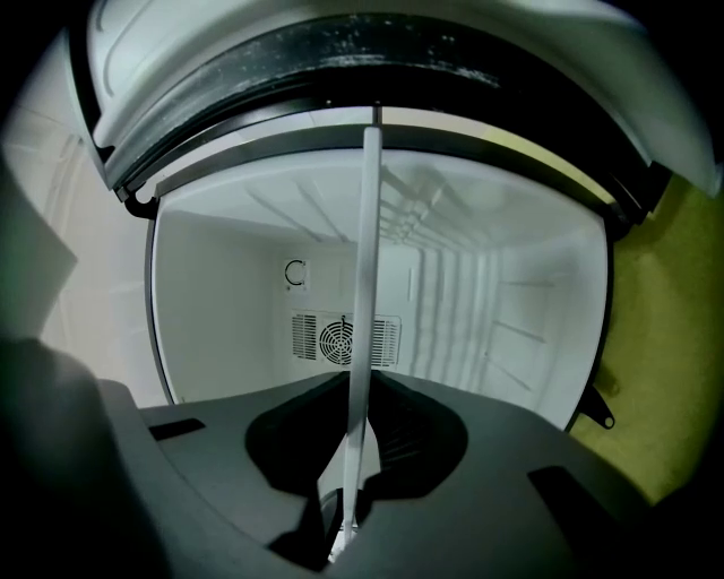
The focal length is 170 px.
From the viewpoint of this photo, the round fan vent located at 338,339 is 0.300 m away.
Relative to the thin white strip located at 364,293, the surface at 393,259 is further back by 0.215 m.
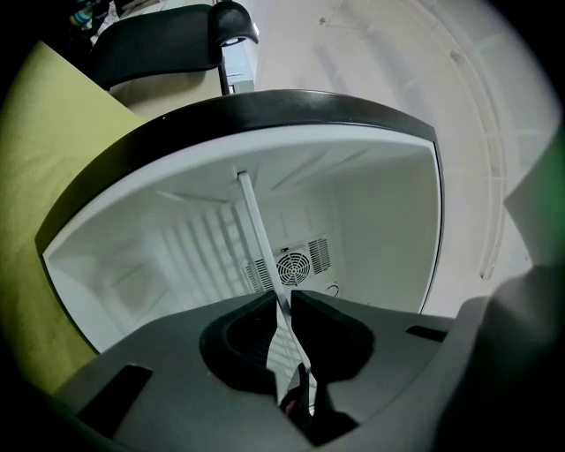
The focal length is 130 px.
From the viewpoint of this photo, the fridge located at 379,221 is 0.198 m away.
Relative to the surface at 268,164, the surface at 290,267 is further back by 0.206 m.
